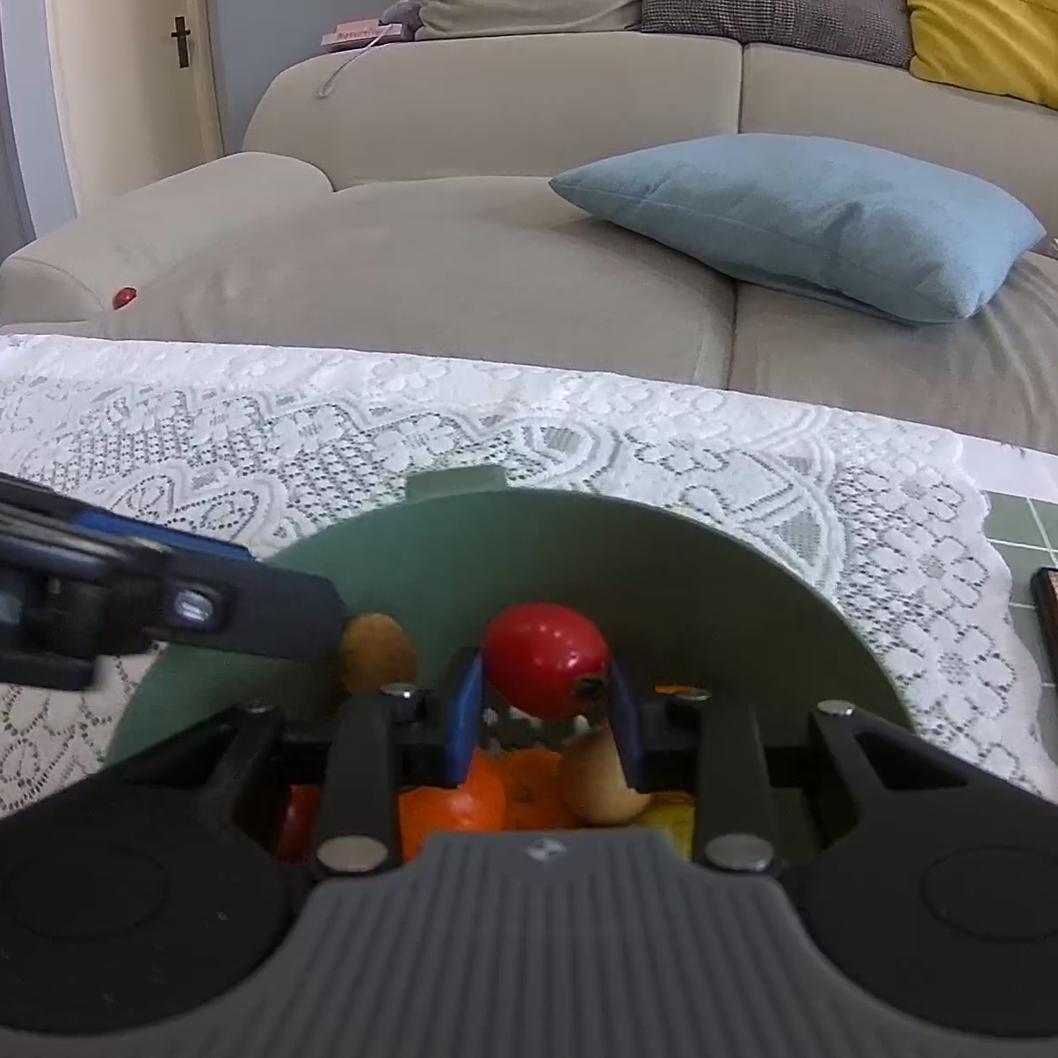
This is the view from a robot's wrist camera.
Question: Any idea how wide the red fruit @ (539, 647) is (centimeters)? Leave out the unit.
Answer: 2.4

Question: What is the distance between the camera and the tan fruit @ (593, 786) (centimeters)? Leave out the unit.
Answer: 15.5

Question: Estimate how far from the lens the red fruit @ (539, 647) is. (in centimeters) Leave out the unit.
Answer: 14.0

